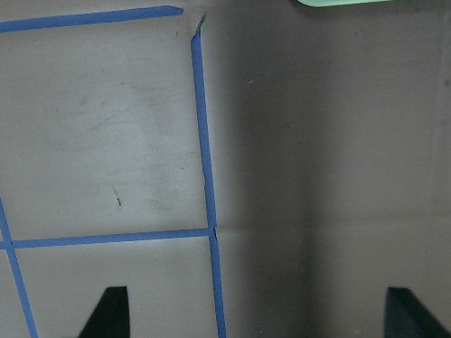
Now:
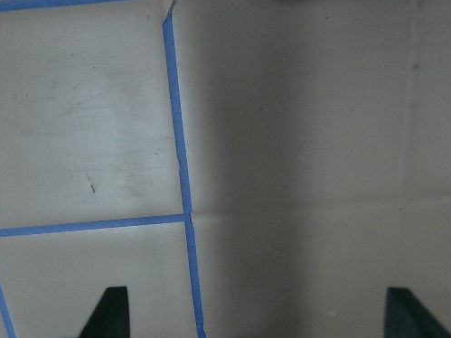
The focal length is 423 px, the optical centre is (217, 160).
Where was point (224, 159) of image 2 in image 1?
[250, 174]
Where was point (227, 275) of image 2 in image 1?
[251, 290]
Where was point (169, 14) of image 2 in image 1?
[197, 31]
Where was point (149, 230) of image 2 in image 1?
[174, 243]
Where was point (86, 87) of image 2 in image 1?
[114, 102]
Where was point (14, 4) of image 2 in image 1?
[46, 22]
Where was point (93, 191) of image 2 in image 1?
[119, 204]
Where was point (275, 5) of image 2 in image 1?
[303, 22]
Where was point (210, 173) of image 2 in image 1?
[235, 188]
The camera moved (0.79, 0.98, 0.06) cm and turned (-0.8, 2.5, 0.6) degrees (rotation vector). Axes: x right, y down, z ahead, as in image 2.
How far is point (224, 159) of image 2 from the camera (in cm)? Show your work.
Same point in image 1: (250, 174)
Lens distortion: small
Without the rotation = (250, 174) rotated by (0.8, -2.5, -0.6) degrees = (232, 168)
Parallax in y = 168 - 159 = 9 px, too small to triangulate
Depth by eye: about 46.0 cm
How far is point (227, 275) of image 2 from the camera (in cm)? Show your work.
Same point in image 1: (251, 290)
Lens distortion: small
Without the rotation = (251, 290) rotated by (0.8, -2.5, -0.6) degrees = (234, 283)
Parallax in y = 283 - 275 = 8 px, too small to triangulate
Depth by eye: about 51.0 cm
